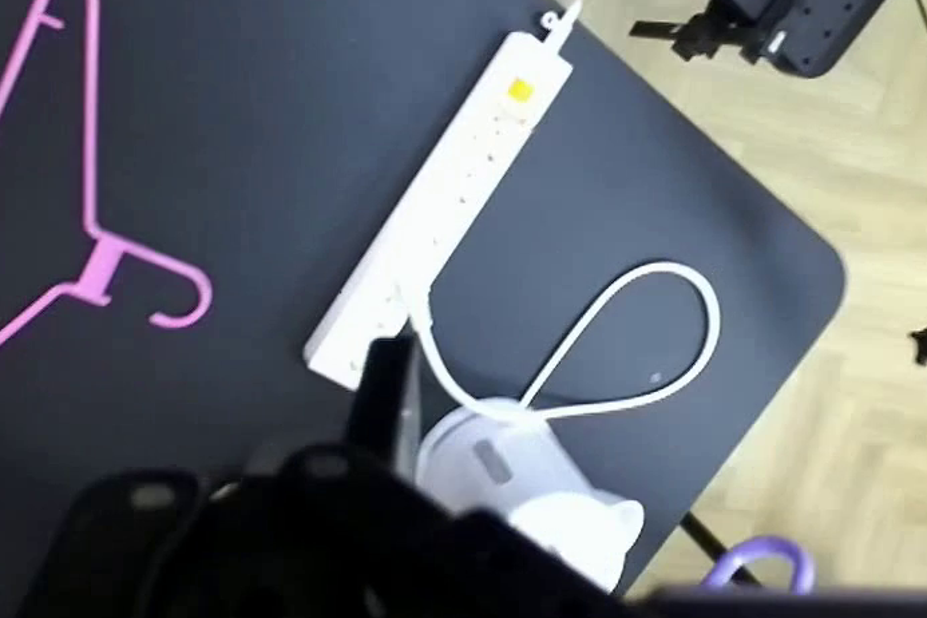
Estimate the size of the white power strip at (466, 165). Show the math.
Real size ≈ 36.8 cm
Opposite edges: (328, 378), (571, 4)
Size in the image = √((571 - 328)² + (378 - 4)²) = 446 px
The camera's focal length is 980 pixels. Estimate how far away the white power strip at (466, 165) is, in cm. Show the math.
Depth = focal length × real size / size in the image = 980 × 36.8 / 446 = 80.9 cm
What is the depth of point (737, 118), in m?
1.788
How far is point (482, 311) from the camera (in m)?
0.871
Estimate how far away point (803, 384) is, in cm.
197.3
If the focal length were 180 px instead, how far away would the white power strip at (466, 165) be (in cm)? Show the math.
Depth = focal length × real size / size in the image = 180 × 36.8 / 446 = 14.9 cm
